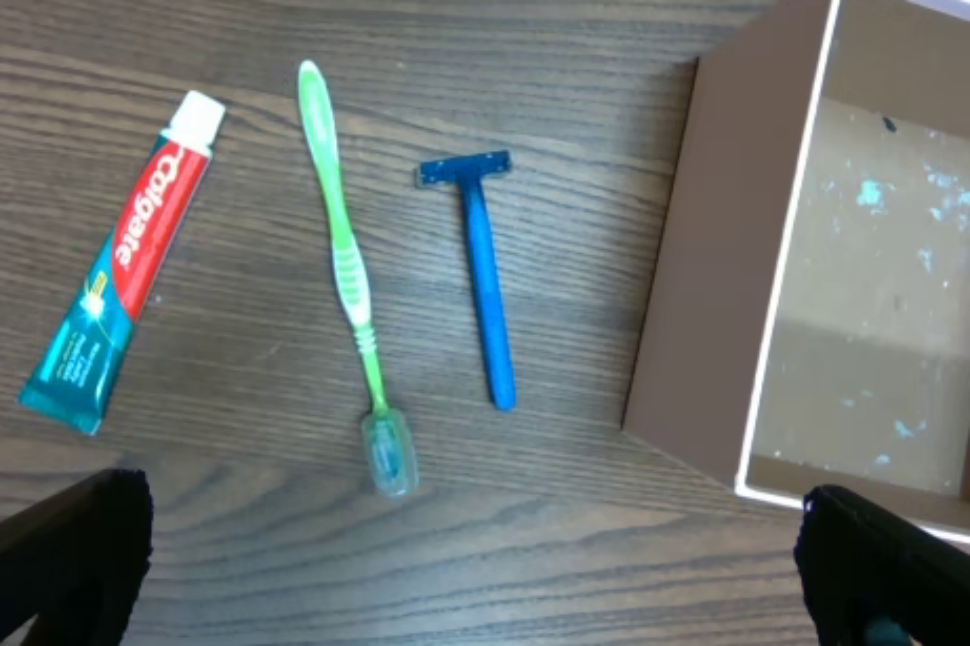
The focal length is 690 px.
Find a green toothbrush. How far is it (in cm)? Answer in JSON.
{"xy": [388, 436], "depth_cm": 28.1}
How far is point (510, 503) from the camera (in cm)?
30.7
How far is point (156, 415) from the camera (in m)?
0.287
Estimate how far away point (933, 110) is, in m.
0.325
